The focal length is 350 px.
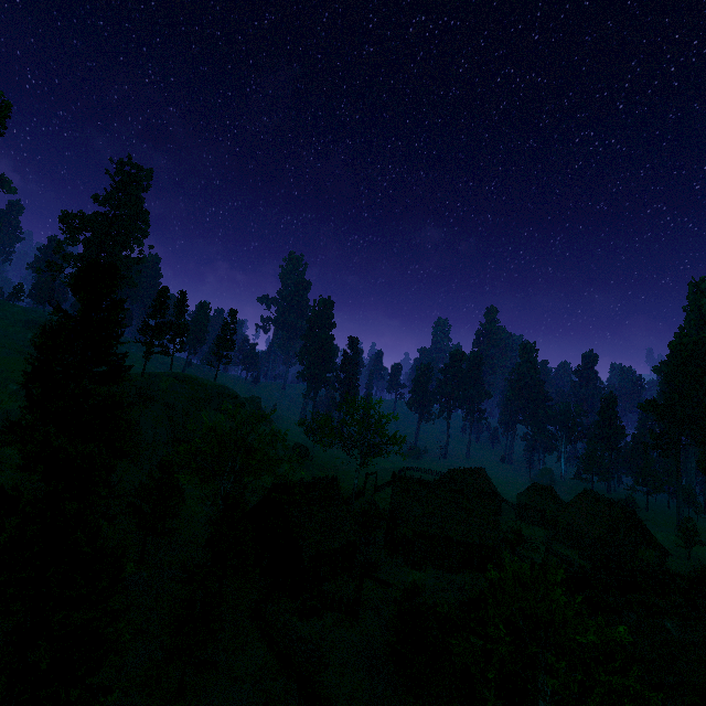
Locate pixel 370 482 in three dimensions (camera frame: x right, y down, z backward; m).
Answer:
(3.31, 25.06, -68.25)

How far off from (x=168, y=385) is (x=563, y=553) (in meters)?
68.0

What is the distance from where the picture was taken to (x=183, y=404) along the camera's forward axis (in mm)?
61250

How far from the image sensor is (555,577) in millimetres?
18312

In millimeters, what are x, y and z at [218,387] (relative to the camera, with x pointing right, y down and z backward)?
(-26863, 6964, -70750)

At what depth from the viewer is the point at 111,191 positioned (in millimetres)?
68750

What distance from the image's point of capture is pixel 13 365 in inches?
2212

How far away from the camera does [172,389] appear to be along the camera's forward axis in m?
63.1

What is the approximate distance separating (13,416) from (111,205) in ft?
152

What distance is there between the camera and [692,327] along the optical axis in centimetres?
7956

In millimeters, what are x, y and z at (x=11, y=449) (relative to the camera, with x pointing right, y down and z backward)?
(-39564, 11185, -40906)

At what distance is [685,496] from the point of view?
72.4m

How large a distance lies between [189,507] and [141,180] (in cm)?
6505

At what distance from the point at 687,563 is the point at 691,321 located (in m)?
54.6

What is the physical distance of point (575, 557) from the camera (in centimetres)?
4850

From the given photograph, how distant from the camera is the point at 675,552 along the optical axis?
55625mm
